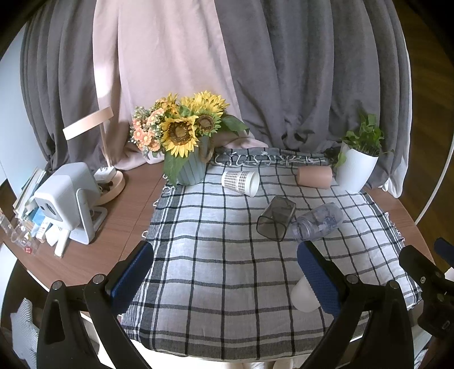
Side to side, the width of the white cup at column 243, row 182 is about 0.059 m.
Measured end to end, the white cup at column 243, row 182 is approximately 0.109 m.
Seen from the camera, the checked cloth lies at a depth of 0.276 m.
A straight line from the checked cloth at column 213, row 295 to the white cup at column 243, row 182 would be 0.284 m long.
